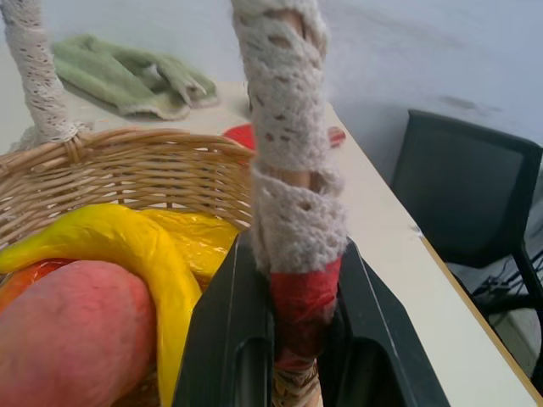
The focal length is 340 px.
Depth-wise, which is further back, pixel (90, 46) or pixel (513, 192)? pixel (513, 192)
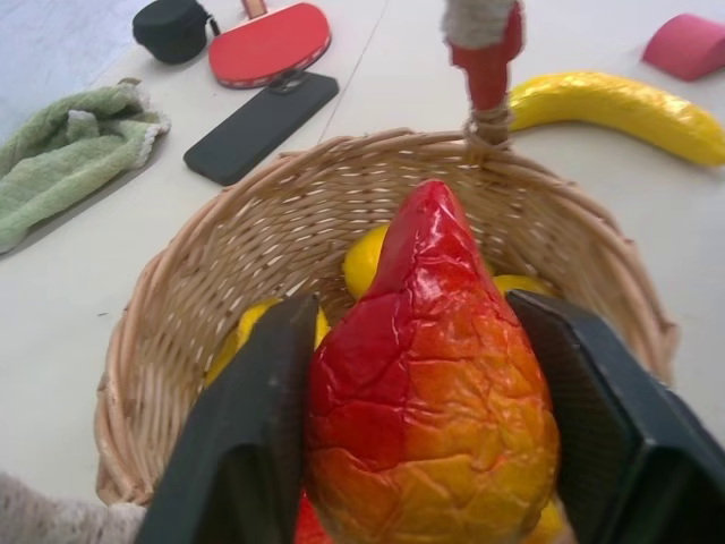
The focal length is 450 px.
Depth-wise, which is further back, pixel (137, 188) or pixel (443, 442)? pixel (137, 188)
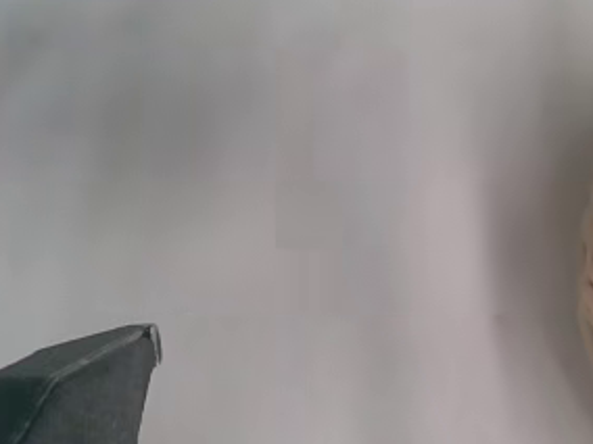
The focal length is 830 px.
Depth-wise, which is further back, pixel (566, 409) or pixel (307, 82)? pixel (307, 82)
